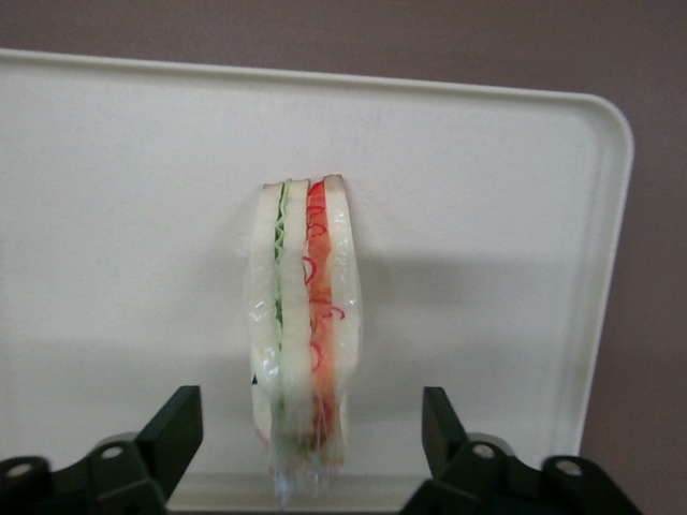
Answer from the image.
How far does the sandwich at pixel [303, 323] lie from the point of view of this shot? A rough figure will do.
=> Depth: 18 cm.
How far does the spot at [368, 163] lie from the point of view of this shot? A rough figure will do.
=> Depth: 24 cm.
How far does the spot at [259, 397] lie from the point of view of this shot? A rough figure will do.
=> Depth: 18 cm.
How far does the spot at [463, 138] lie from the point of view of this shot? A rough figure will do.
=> Depth: 24 cm.
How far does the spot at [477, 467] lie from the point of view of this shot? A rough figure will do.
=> Depth: 10 cm.
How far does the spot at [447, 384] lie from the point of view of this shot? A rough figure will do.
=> Depth: 27 cm.
